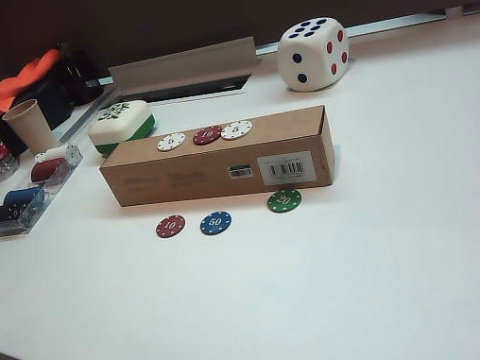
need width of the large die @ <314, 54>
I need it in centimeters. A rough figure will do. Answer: approx. 11 centimeters
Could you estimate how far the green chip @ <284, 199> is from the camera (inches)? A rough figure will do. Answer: approx. 19 inches
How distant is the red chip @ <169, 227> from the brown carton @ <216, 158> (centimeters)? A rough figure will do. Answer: approx. 10 centimeters
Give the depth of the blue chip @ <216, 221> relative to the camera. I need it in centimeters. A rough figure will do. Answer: approx. 50 centimeters
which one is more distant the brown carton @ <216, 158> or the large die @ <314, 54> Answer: the large die
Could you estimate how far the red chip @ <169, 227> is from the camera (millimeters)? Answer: approx. 529 millimeters
